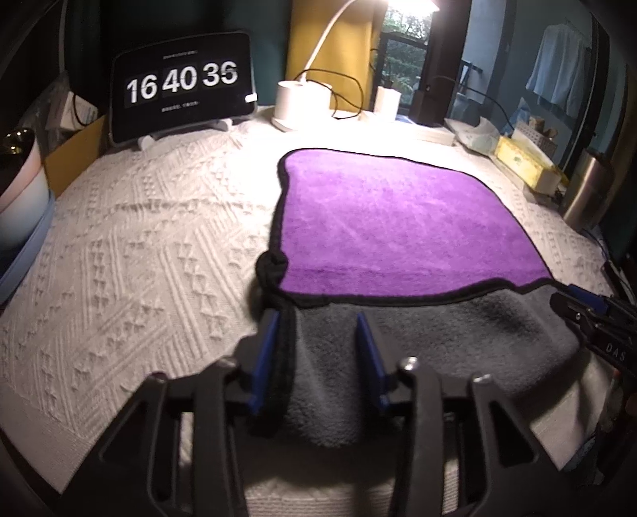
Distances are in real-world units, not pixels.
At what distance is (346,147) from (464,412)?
1.043 feet

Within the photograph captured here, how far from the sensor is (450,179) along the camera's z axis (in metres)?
0.281

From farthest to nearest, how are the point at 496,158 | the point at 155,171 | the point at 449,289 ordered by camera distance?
the point at 496,158, the point at 155,171, the point at 449,289

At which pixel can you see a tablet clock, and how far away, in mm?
(183,84), 272 mm

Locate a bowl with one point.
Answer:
(17, 188)

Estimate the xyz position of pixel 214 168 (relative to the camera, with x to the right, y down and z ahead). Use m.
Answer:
(-0.112, -0.097, 0.239)

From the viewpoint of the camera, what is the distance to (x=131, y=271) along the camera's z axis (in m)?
0.140

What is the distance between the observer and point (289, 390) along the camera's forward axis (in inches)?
3.67

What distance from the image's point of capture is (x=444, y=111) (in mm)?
481

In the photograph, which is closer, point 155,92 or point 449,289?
point 449,289

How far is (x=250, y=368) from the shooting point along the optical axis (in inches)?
2.91

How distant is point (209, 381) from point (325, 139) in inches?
12.90

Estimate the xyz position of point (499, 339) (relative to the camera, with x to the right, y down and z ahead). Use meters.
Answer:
(0.116, 0.053, 0.117)

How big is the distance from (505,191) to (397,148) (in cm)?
19.7

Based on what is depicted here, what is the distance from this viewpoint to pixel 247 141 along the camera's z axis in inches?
11.40

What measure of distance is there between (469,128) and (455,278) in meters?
0.452

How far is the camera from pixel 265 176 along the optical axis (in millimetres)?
234

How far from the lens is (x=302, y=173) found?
238 mm

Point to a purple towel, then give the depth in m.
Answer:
(390, 223), 0.199 m

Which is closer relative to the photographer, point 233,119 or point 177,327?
point 177,327
